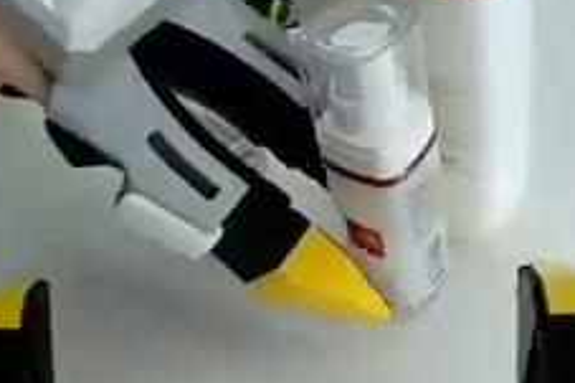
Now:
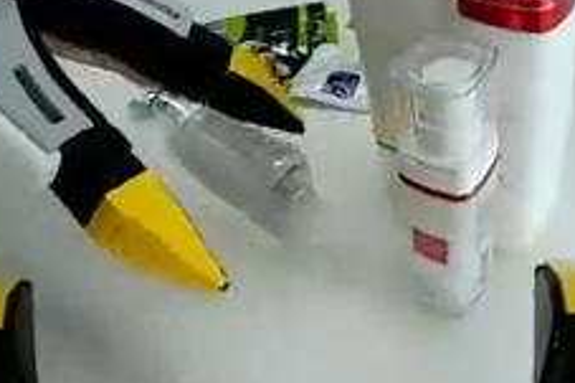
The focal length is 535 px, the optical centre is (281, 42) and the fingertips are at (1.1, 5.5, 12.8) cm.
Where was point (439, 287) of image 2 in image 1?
[384, 285]
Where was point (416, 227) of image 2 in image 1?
[349, 217]
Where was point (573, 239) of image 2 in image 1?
[541, 226]
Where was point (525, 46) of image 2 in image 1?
[462, 7]
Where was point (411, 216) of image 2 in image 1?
[343, 206]
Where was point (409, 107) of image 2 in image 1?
[325, 82]
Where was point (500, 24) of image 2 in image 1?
out of view
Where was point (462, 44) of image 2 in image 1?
[377, 5]
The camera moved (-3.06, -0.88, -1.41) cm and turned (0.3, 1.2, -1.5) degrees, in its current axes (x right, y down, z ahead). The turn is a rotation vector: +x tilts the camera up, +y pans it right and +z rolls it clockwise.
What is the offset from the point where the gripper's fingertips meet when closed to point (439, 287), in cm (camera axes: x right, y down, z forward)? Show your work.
In image 1: (384, 285)
Lens distortion: too large to triangulate
Estimated depth ~ 18.4 cm
Right of the camera ~ 6.1 cm
Down from the camera ~ 9.4 cm
Offset = (right, down, depth) - fingertips = (6.1, 9.4, 18.4) - (1.1, 5.5, 12.8) = (5.0, 3.9, 5.6) cm
Between the fingers? no
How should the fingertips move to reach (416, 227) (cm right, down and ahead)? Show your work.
In image 1: (349, 217)
Lens distortion: too large to triangulate
Estimated depth ~ 17.3 cm
Right of the camera ~ 4.7 cm
Down from the camera ~ 6.4 cm
Offset = (right, down, depth) - fingertips = (4.7, 6.4, 17.3) - (1.1, 5.5, 12.8) = (3.6, 0.9, 4.5) cm
Between the fingers? no
